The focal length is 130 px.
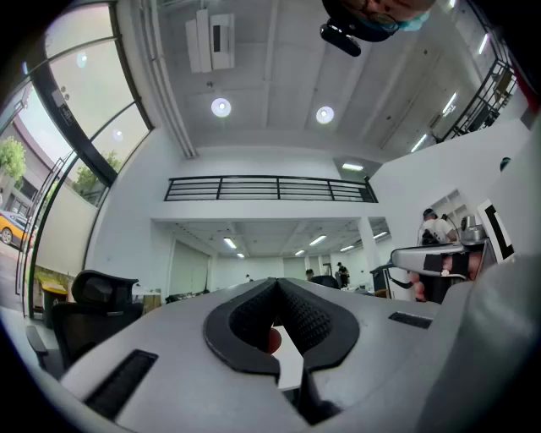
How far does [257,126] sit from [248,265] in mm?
6351

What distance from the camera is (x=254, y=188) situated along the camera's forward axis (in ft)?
10.354

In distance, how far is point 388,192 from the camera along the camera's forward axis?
9.001 ft

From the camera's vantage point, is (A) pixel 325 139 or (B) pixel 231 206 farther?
(A) pixel 325 139

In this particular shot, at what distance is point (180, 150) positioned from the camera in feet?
10.482

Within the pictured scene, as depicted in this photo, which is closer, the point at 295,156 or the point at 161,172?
the point at 161,172

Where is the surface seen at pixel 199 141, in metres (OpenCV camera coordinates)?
(-2.433, -2.435, 3.506)

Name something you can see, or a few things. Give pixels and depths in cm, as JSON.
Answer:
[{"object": "railed balcony", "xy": [270, 188], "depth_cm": 321.0}]

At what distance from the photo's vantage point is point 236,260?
6.571 metres

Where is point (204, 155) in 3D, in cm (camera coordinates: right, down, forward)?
(-221.3, -194.3, 358.1)

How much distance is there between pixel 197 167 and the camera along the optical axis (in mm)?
3378

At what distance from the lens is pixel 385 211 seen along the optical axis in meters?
2.901

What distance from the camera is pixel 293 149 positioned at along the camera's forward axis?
3868 mm

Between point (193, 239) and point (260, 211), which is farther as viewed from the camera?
point (193, 239)

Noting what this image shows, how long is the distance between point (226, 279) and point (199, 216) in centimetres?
505.1

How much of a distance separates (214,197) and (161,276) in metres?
2.486

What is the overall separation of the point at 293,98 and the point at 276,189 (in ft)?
9.715

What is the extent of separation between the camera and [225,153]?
3682 mm
